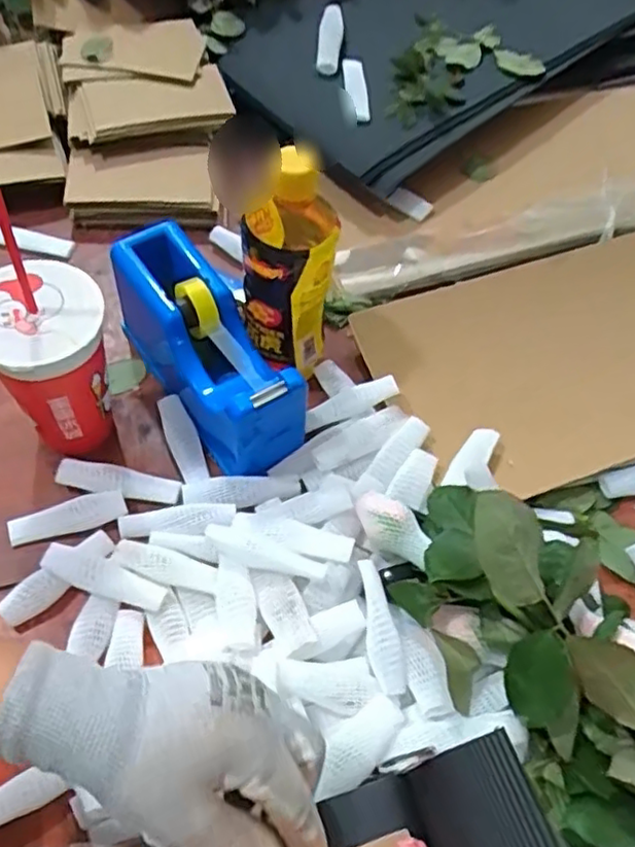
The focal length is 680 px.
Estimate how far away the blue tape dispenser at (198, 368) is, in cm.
53.8
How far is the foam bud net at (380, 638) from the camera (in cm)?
44.0
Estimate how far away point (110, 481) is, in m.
0.516
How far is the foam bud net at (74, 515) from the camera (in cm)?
50.2
